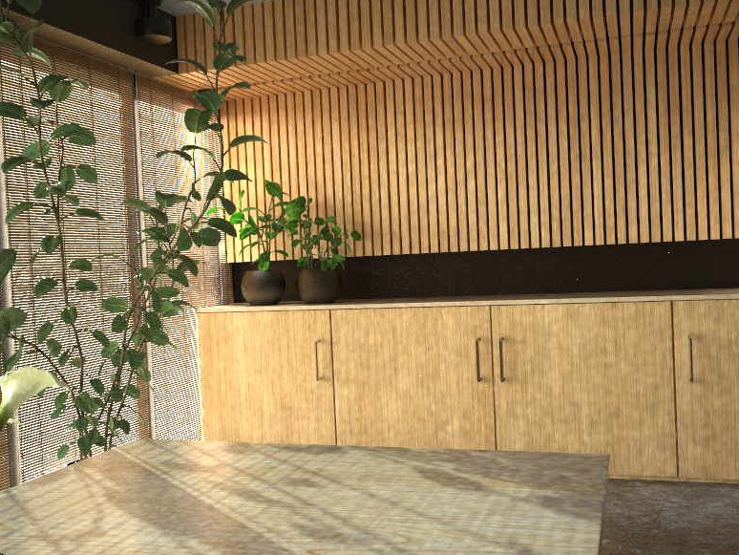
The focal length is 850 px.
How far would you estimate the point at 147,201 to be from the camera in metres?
6.27

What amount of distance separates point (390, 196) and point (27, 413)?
11.1ft

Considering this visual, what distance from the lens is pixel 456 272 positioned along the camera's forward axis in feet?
23.2

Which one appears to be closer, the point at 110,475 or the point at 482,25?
the point at 110,475

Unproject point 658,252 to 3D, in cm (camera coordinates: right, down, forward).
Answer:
(221, -19, 662)

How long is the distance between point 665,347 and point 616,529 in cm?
148

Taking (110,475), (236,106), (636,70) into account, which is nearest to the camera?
(110,475)

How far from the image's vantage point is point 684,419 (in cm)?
584

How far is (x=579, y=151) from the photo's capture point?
6.61 metres

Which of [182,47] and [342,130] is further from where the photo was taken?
[342,130]

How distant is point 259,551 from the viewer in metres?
2.00

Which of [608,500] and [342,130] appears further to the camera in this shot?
[342,130]

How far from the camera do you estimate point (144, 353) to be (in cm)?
552

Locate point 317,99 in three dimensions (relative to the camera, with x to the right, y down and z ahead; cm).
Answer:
(-44, -150, 717)

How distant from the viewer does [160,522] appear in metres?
2.25

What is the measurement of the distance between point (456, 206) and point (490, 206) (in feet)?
0.91

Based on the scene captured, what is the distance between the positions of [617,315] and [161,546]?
449 centimetres

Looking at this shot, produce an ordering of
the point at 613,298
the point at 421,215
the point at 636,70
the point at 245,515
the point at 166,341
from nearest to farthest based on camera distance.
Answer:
the point at 245,515, the point at 166,341, the point at 613,298, the point at 636,70, the point at 421,215

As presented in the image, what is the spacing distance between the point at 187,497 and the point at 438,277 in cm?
481

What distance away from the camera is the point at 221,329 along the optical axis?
6842 millimetres

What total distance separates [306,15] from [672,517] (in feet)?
13.3

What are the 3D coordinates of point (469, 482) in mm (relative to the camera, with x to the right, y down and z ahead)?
(298, 616, 2553)

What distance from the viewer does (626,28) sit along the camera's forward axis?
225 inches
